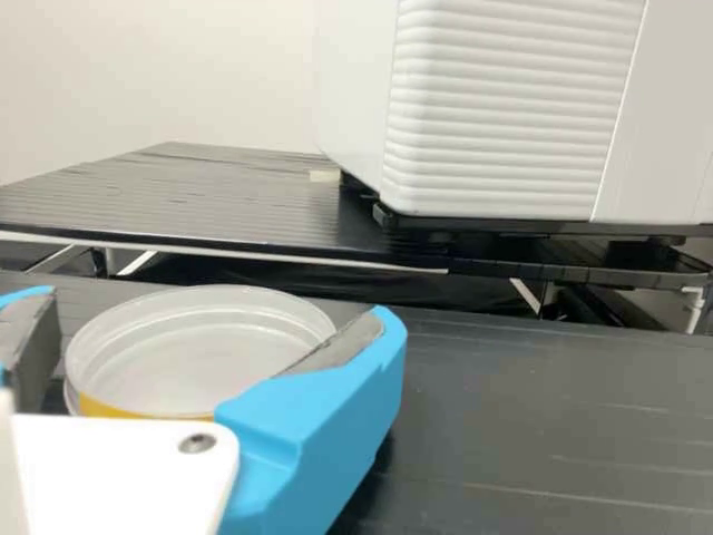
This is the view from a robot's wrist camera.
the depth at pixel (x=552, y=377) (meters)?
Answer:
0.204
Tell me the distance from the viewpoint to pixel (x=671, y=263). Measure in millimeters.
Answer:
375
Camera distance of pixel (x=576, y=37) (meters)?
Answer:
0.266
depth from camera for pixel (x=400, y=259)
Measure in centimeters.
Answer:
36.6
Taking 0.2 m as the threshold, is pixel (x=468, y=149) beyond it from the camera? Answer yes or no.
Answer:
yes
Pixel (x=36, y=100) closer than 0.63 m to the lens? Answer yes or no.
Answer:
no
